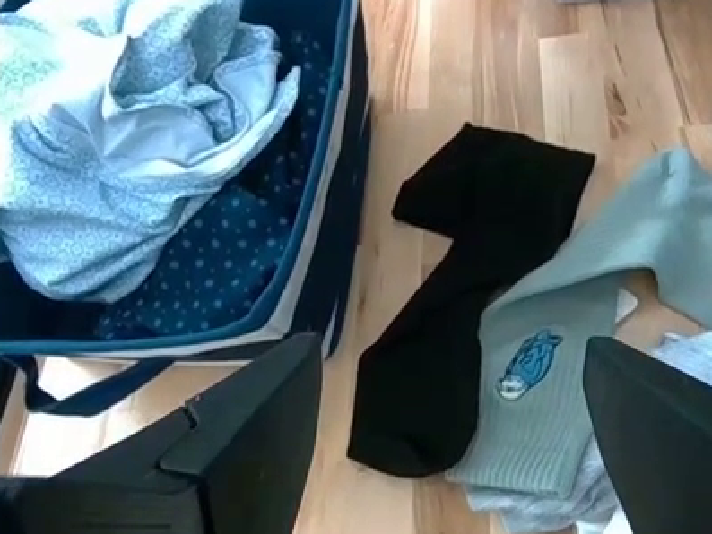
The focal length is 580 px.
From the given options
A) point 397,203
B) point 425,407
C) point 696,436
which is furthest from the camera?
point 397,203

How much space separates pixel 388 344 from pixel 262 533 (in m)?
0.291

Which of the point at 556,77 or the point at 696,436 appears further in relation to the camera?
the point at 556,77

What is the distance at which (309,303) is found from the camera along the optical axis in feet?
1.040

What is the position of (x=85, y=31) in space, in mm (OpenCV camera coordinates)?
(-168, -147, 377)

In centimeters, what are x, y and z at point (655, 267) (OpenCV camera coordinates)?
(16.8, 0.0, 31.3)

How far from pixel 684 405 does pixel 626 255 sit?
0.270 meters

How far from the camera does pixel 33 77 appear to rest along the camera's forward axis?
14.86 inches

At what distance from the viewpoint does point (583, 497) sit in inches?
11.02

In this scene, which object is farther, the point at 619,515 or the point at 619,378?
the point at 619,515

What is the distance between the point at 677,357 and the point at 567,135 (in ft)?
0.607

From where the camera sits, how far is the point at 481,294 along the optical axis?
34.5 cm

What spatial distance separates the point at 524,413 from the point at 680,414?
0.823ft

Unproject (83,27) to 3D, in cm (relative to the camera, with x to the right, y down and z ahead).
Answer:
(-17.0, -15.0, 37.9)

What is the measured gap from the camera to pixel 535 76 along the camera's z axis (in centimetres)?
44.2

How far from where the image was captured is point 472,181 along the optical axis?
0.392m

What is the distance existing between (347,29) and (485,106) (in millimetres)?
148

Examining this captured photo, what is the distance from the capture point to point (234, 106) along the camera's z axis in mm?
363

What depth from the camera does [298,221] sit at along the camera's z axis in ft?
0.917

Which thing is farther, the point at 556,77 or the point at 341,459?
the point at 556,77

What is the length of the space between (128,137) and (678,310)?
0.333 m

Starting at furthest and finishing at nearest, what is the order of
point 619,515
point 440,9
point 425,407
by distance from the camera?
1. point 440,9
2. point 425,407
3. point 619,515

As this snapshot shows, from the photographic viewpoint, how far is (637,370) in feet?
0.282
